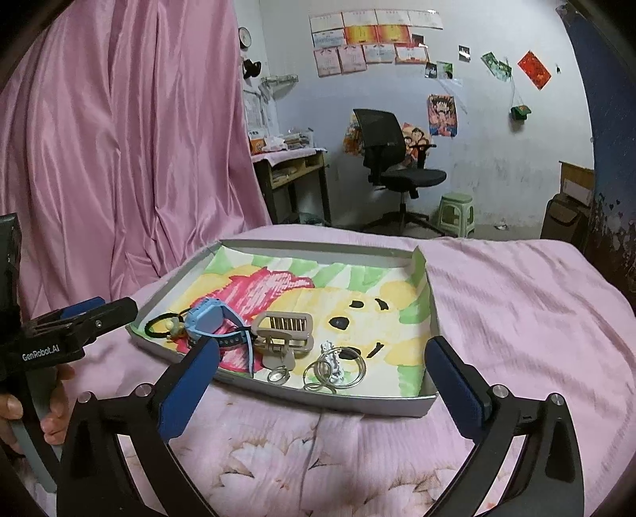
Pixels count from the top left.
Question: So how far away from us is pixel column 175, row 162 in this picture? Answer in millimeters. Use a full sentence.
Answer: Along the camera's viewing axis, pixel column 175, row 162 is 781 mm out.

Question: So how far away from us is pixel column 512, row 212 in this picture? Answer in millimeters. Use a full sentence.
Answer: Along the camera's viewing axis, pixel column 512, row 212 is 1692 mm out.

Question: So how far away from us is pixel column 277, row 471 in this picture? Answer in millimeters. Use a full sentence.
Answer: Along the camera's viewing axis, pixel column 277, row 471 is 133 mm out.

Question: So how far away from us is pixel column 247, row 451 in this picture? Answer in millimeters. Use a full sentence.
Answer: Along the camera's viewing axis, pixel column 247, row 451 is 146 mm out.

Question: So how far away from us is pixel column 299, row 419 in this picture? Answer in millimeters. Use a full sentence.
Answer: Along the camera's viewing axis, pixel column 299, row 419 is 174 mm out.

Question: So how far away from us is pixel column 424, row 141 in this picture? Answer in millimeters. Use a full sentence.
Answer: Along the camera's viewing axis, pixel column 424, row 141 is 1676 mm out.

